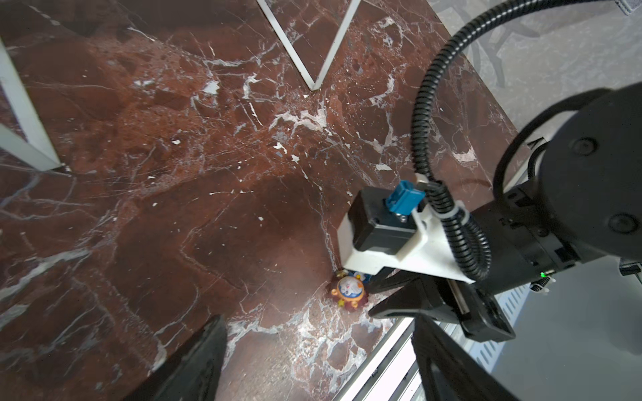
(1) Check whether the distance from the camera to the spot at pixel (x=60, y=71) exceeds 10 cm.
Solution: Yes.
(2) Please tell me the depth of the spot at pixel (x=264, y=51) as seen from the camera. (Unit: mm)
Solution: About 311 mm.
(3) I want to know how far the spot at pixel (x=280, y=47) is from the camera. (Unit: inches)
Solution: About 12.8 in.
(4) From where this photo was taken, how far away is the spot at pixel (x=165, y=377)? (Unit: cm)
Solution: About 6.2 cm.
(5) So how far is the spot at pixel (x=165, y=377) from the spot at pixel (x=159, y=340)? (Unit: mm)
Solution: About 164 mm.
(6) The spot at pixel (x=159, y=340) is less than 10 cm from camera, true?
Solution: No.
